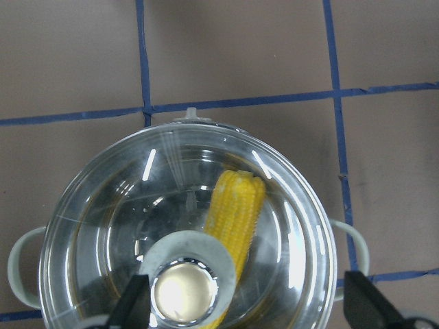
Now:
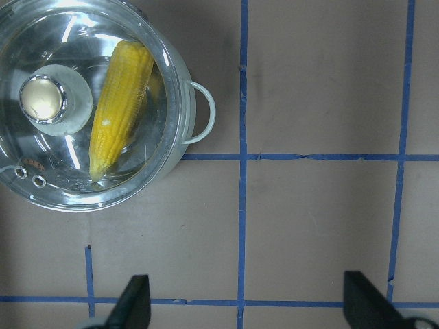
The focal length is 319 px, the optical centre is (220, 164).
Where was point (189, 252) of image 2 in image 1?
out of view
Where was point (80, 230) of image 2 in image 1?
out of view
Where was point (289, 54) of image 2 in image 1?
[393, 157]
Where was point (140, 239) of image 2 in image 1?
out of view
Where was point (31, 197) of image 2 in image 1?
out of view
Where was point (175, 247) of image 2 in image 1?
out of view
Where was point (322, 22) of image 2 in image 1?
[424, 121]
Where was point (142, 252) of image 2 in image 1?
out of view
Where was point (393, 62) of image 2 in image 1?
out of view
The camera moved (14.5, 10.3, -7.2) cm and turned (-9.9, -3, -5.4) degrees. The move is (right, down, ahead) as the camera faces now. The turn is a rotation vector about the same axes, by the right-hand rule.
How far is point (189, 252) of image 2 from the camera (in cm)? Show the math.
In image 1: out of view, so can't triangulate
Depth by eye: about 50.5 cm
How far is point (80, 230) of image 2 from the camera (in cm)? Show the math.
In image 1: out of view, so can't triangulate
Depth by eye: about 50.6 cm
